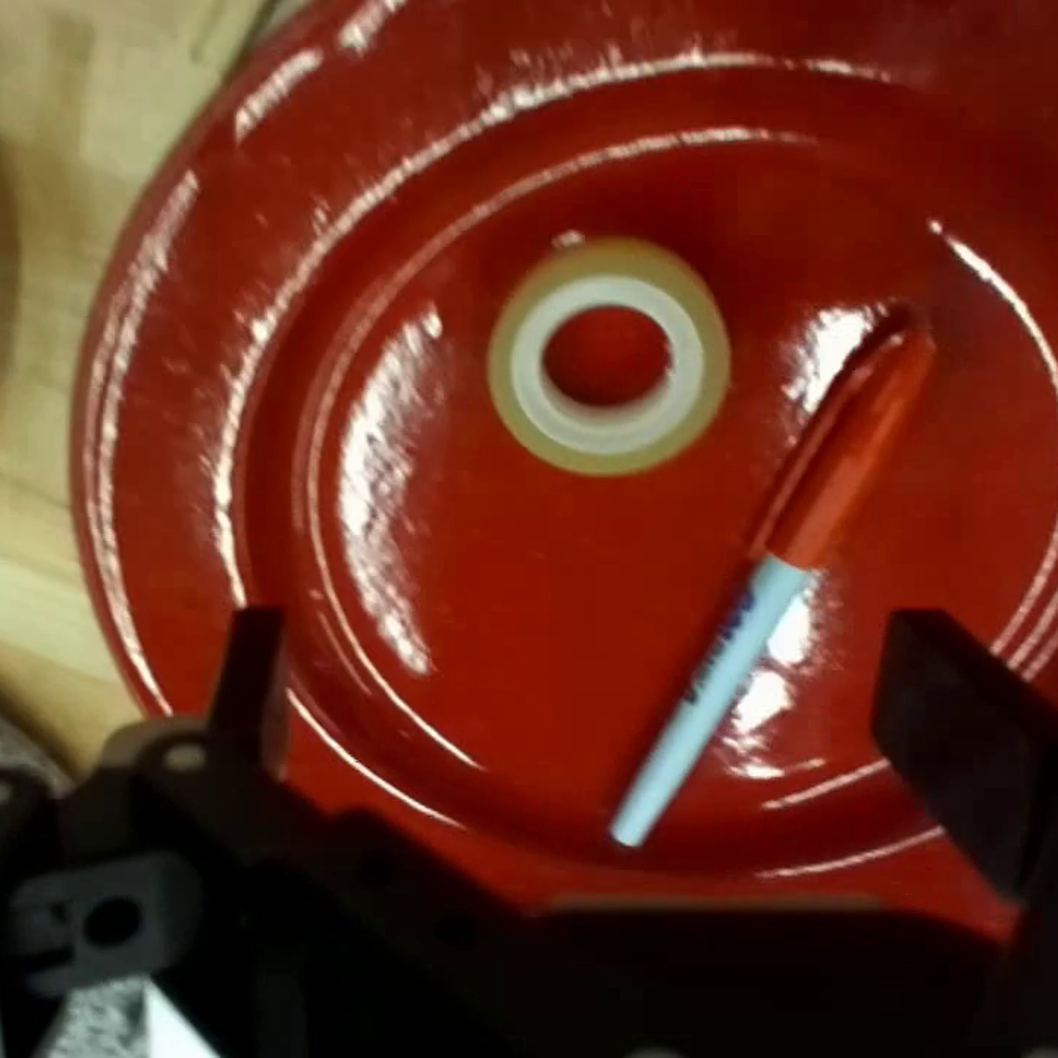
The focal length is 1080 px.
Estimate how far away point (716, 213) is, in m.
0.203
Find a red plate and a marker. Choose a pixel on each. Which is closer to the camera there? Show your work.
Red plate: at (1035, 163), depth ≈ 19.0 cm
Marker: at (851, 435), depth ≈ 21.3 cm
Compare the depths: 19.0 < 21.3
Closer to the camera: red plate
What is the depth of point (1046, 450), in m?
0.214
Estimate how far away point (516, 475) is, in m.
0.236
